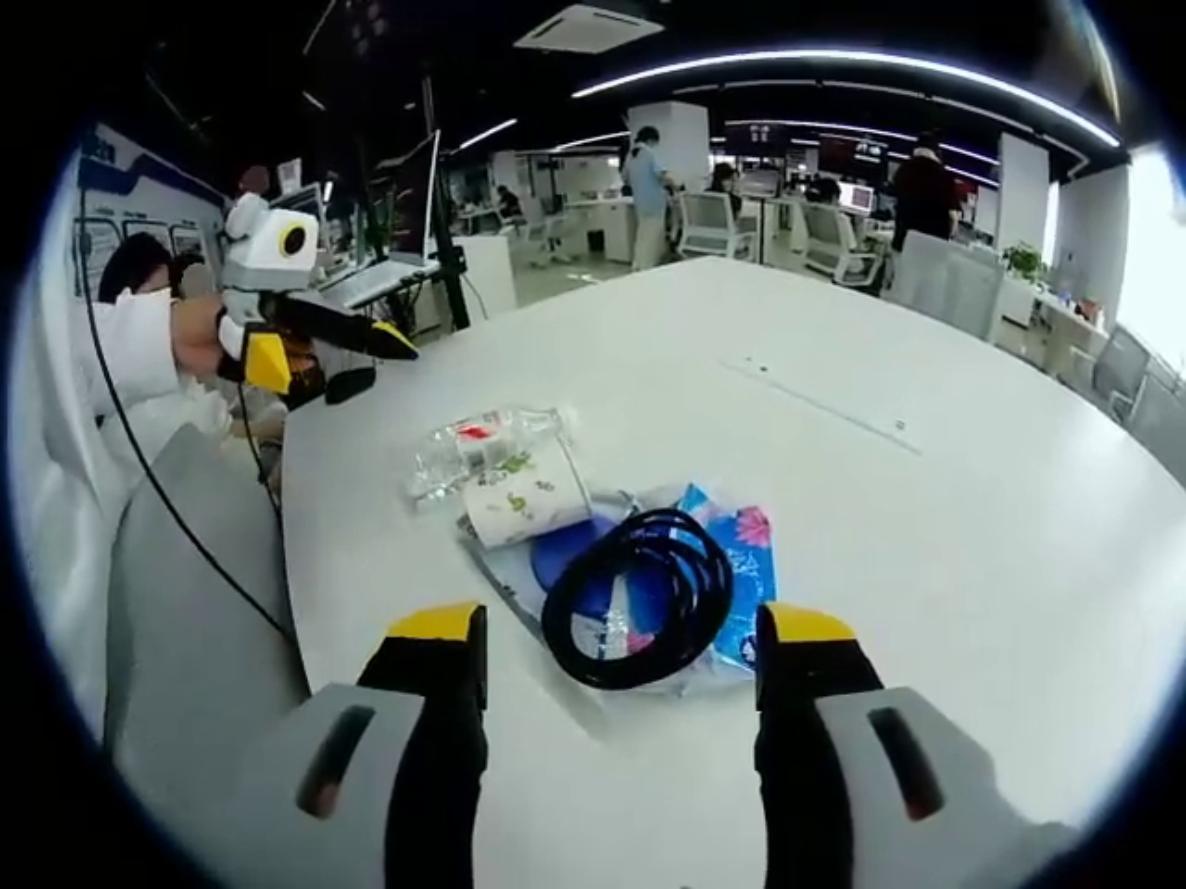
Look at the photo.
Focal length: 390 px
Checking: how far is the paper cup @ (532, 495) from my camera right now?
9.9 in or so.
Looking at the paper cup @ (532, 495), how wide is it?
Roughly 2.1 in.
